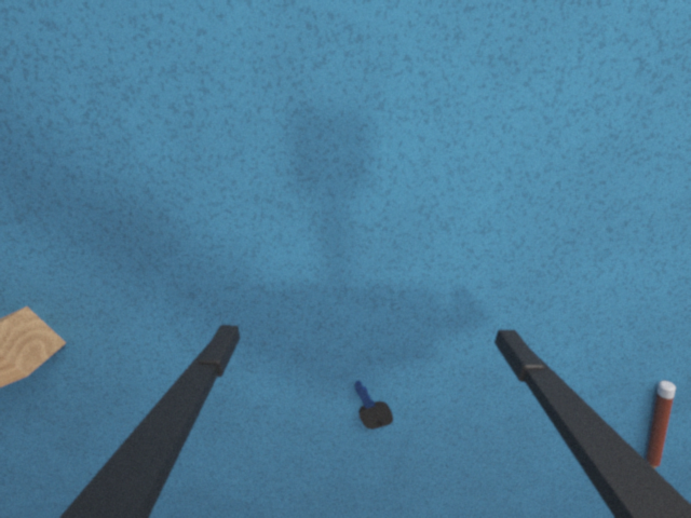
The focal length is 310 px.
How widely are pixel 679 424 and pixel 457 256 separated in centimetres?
22.3

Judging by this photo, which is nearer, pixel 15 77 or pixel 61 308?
pixel 15 77

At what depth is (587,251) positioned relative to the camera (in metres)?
0.162

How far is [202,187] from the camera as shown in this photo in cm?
14.5

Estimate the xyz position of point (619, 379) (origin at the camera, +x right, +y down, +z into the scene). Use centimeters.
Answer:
(17.6, 7.8, 20.2)

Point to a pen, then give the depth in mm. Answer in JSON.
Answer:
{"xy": [660, 422], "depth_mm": 211}

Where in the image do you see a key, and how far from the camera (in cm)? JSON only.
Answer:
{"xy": [373, 409], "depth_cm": 20.7}

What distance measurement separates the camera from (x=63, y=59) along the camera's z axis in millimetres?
123

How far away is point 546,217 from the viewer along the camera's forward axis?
15.4 centimetres

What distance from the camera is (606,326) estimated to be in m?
0.183

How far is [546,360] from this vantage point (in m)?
0.195

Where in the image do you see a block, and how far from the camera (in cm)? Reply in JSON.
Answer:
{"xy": [24, 344], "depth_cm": 16.6}

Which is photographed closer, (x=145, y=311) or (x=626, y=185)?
(x=626, y=185)

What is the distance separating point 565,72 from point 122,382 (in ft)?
0.940

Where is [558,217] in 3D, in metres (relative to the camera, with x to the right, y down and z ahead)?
(0.104, -0.020, 0.154)

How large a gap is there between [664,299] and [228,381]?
26.0 centimetres

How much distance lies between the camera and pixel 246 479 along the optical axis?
0.246m

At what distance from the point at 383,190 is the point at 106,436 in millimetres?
256

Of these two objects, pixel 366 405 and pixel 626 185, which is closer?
pixel 626 185

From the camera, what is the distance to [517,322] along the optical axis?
181 millimetres
